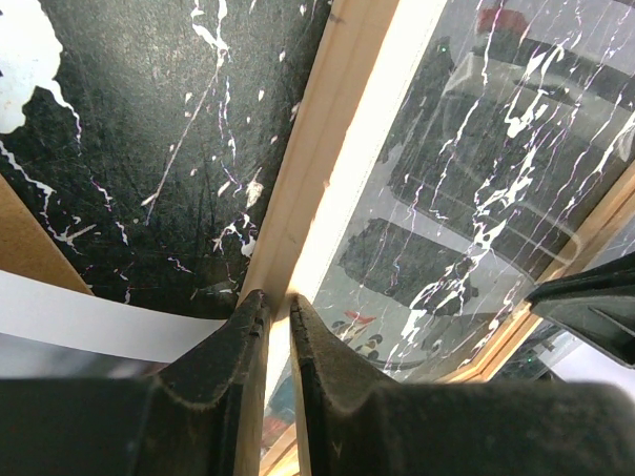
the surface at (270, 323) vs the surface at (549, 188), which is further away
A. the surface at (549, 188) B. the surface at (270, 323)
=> A
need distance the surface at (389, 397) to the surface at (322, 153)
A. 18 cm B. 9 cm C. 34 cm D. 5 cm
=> B
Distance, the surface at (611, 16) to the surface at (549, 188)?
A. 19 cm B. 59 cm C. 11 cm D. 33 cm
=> C
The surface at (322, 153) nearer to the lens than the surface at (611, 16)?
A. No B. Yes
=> B
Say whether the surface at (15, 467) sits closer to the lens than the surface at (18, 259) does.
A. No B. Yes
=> B
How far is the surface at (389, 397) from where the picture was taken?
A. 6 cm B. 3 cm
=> B
